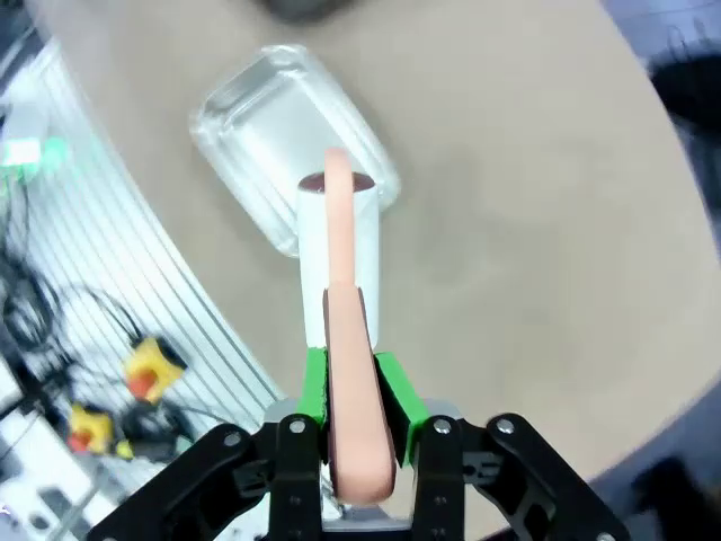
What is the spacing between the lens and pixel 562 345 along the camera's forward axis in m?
0.449

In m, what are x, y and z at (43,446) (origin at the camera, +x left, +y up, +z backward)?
(0.677, -0.361, -0.630)

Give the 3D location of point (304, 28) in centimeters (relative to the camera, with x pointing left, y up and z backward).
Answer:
(6.0, 26.4, -37.8)

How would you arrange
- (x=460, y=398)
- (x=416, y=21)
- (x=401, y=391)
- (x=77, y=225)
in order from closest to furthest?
(x=401, y=391)
(x=416, y=21)
(x=460, y=398)
(x=77, y=225)

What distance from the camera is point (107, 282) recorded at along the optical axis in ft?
1.950

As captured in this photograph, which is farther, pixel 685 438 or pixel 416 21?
pixel 685 438

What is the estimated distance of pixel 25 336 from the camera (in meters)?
0.603

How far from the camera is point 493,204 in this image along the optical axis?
0.416m

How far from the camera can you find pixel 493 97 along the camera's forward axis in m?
0.391

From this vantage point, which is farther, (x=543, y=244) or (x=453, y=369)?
(x=453, y=369)

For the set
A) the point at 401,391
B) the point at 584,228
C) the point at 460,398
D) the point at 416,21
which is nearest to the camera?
the point at 401,391

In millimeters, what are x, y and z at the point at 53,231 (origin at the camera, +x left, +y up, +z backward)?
(542, 81, -576)

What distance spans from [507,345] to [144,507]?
0.436 m

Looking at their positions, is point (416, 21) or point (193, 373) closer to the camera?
point (416, 21)

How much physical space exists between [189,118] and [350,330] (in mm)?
363

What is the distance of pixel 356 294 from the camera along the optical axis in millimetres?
176

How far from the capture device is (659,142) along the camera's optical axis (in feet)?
1.285

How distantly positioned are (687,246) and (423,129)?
38.3 cm

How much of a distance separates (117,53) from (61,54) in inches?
4.14

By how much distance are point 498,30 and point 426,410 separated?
0.422 meters

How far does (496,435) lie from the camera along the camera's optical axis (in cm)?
10.2

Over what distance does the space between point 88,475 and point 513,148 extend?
0.942m

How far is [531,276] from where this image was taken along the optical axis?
0.432 m
